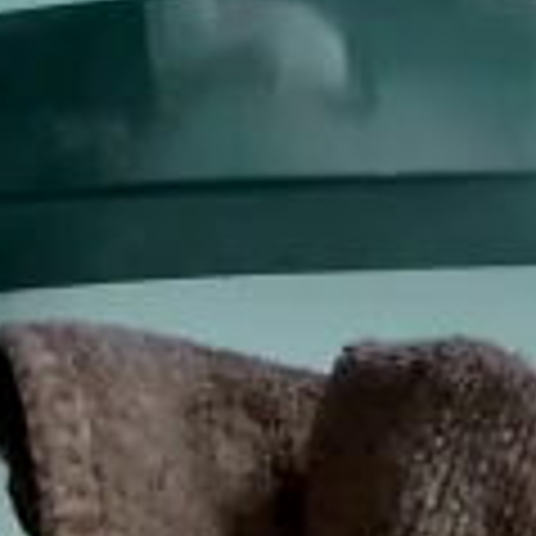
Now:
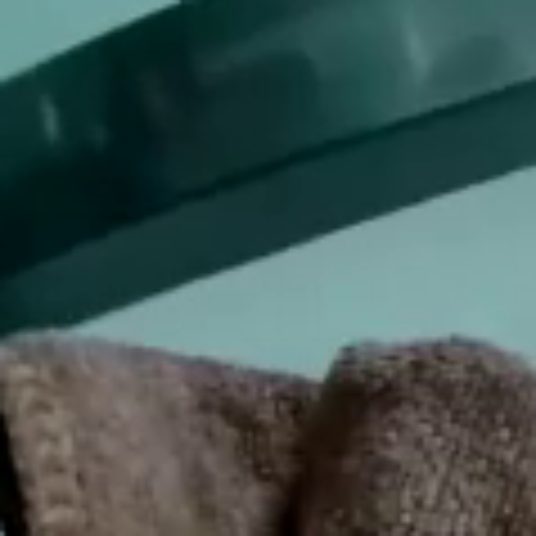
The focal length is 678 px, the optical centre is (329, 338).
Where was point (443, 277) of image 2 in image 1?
hidden
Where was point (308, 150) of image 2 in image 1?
[10, 197]
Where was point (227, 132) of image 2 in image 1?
out of view
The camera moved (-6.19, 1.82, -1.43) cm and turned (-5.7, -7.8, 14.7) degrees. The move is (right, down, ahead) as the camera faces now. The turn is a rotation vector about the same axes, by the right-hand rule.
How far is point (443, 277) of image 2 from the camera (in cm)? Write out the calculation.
Same point in image 1: hidden, so can't triangulate
Depth ≈ 19.8 cm
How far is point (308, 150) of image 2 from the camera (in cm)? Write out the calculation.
Same point in image 1: (10, 197)
Lens distortion: too large to triangulate
Depth ≈ 18.4 cm
